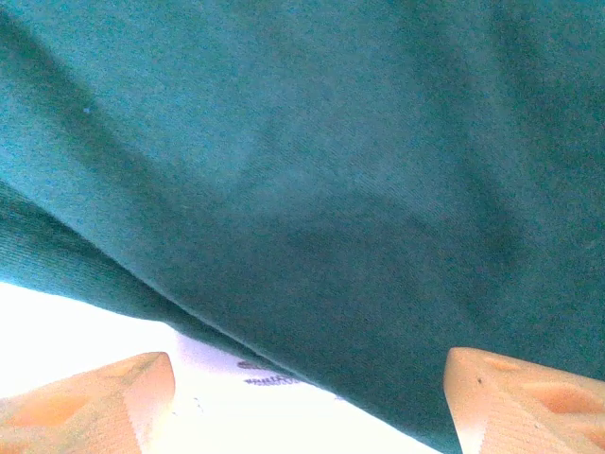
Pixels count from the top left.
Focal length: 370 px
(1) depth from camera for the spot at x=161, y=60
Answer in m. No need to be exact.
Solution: I'd estimate 0.10 m.
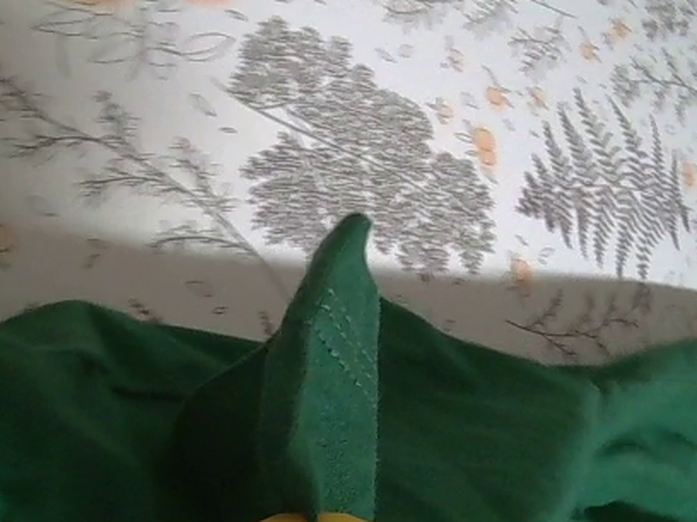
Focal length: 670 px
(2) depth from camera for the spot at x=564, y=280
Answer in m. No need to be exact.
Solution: I'd estimate 0.32 m.
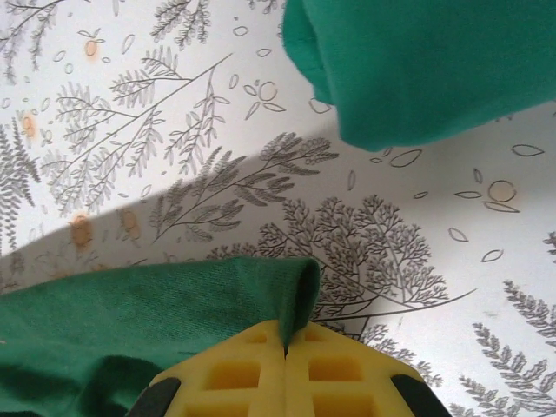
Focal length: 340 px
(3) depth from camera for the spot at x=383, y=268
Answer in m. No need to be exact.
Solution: I'd estimate 0.13 m.
